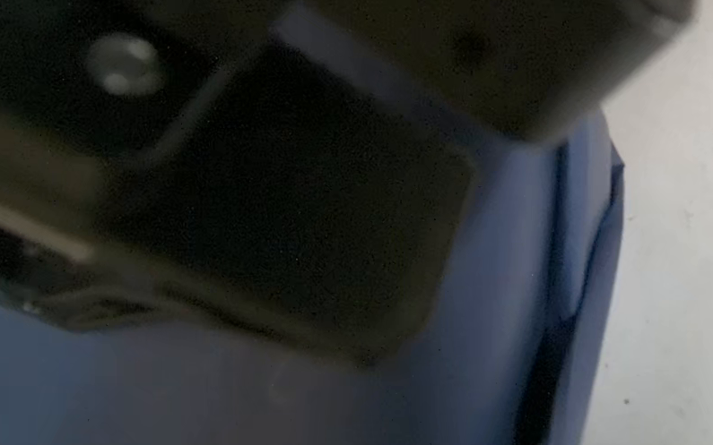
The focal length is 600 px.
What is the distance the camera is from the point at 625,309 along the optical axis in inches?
5.25

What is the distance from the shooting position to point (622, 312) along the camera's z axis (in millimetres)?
134

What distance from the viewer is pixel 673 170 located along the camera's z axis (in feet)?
0.439

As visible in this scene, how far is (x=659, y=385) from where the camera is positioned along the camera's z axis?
0.127 meters

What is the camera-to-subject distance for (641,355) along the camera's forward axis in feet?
0.426
